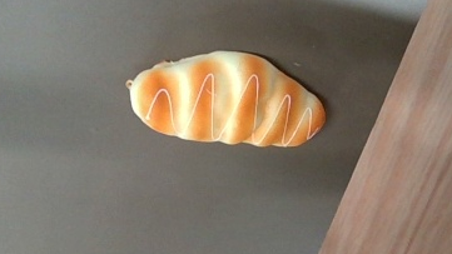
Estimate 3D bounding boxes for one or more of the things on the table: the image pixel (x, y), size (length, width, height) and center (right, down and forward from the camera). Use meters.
- toy bread: [224, 96]; [0.130, 0.055, 0.038]; [0.005, -0.021, 0.328] m

